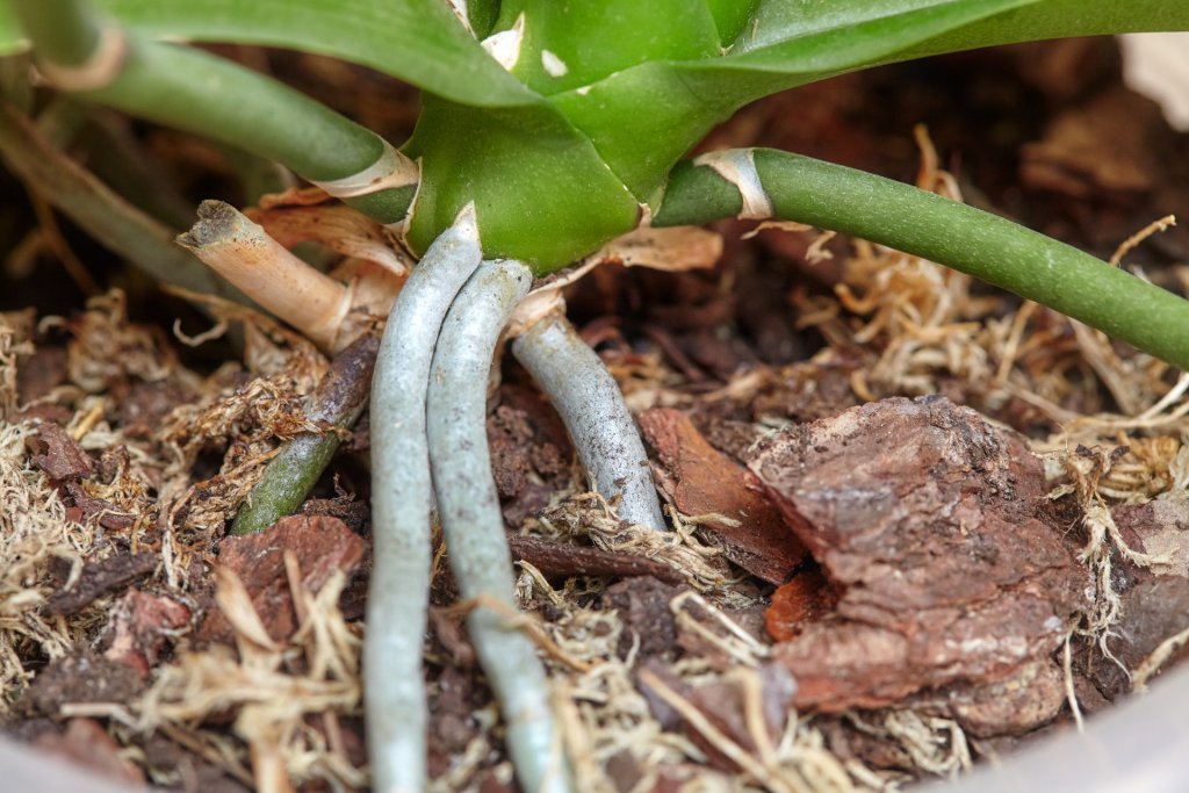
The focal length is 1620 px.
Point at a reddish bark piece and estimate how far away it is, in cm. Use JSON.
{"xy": [920, 552], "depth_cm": 14.6}
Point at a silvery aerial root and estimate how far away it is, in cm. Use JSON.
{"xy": [591, 415], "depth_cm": 16.3}
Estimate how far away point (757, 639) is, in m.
0.148
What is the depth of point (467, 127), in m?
0.154
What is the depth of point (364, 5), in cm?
14.0
